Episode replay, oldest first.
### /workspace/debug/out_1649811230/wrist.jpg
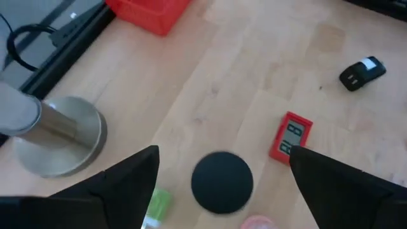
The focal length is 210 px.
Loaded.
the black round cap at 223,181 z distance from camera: 15.1 cm
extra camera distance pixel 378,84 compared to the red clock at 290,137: 4.5 cm
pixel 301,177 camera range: 9.5 cm
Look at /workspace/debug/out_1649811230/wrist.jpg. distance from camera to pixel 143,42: 30.8 cm
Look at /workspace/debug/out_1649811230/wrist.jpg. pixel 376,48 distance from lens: 31.9 cm
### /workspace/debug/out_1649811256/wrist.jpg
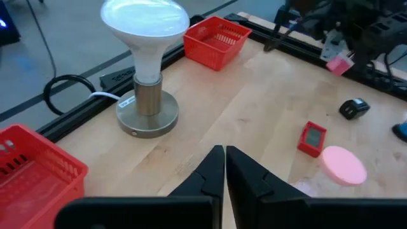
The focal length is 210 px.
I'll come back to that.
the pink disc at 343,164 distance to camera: 20.8 cm
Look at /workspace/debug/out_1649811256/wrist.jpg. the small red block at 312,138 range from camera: 34.5 cm
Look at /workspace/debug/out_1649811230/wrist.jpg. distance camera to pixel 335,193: 7.5 cm
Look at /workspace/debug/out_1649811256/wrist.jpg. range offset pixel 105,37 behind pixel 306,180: 185.3 cm
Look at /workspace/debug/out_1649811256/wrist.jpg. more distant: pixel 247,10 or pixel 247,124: pixel 247,10
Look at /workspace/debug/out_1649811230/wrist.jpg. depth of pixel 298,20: 33.4 cm
